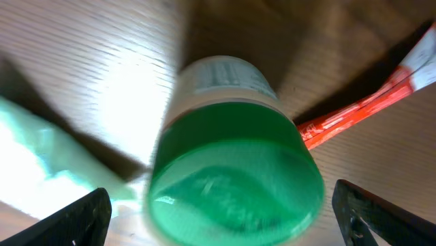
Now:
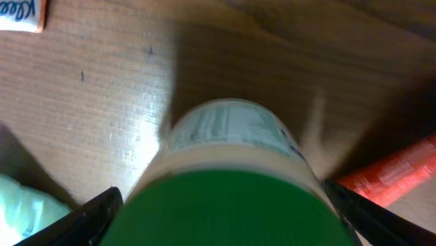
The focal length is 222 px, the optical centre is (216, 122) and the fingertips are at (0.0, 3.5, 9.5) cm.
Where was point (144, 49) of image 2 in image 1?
[162, 1]
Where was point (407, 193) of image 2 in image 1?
[334, 135]
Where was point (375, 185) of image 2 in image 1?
[318, 130]
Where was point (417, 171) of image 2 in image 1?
[344, 121]
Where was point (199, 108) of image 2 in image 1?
[207, 61]
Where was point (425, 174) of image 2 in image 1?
[348, 124]
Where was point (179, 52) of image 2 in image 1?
[192, 10]
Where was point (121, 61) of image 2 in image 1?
[139, 7]
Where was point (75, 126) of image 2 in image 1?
[83, 60]
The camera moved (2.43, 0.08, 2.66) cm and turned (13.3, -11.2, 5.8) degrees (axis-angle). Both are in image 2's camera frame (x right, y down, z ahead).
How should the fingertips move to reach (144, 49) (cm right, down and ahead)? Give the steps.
Same point in image 1: (162, 1)
Lens distortion: small
Without the rotation = (162, 1) rotated by (-13.3, 11.2, -5.8) degrees = (201, 67)
Shift in x = 201 − 144 = 57 px
Pixels from centre = 201 − 216 = -15 px
Depth = (focal length × move right − pixels from centre × move ahead) ÷ shift = (222 × 2.43 − (-15) × 2.66) ÷ 57 = (539.46 − (-39.9)) ÷ 57 = 579.36 ÷ 57 = 10.2 cm
Right of the camera = (x − centre x) × depth ÷ focal length = (144 − 216) × 10.2 ÷ 222 = -3.3 cm
Down from the camera = (y − centre y) × depth ÷ focal length = (49 − 122) × 10.2 ÷ 222 = -3.4 cm
From the fingertips = (right, down, depth) − fingertips = (-3.3, -3.4, 10.2) − (0.0, 3.5, 9.5) = (-3.3, -6.9, 0.7) cm
Would the fingertips close on that exact spot? no
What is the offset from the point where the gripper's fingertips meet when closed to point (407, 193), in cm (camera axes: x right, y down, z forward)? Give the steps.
Same point in image 1: (334, 135)
Lens distortion: small, but the shift is too small to rely on once the turn is undone
Depth by eye ≈ 11.7 cm
Right of the camera = (x − centre x) × depth ÷ focal length = (407 − 216) × 11.7 ÷ 222 = 10.1 cm
Down from the camera = (y − centre y) × depth ÷ focal length = (193 − 122) × 11.7 ÷ 222 = 3.7 cm
From the fingertips = (right, down, depth) − fingertips = (10.1, 3.7, 11.7) − (0.0, 3.5, 9.5) = (10.1, 0.2, 2.2) cm
Would the fingertips close on that exact spot? no
